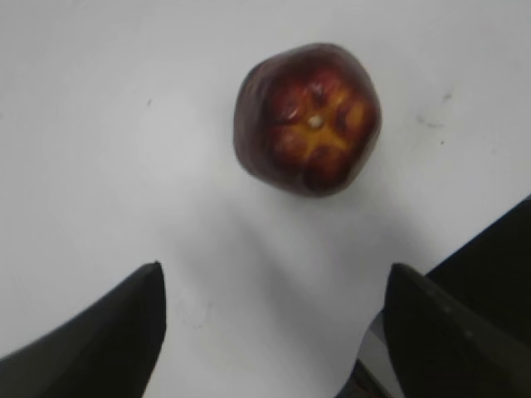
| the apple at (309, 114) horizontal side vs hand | Right |
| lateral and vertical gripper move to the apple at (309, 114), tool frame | 13 millimetres to the right / 44 millimetres up |
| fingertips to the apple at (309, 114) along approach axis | 58 millimetres |
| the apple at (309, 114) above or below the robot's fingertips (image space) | Above |
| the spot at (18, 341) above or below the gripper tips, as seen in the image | Below |
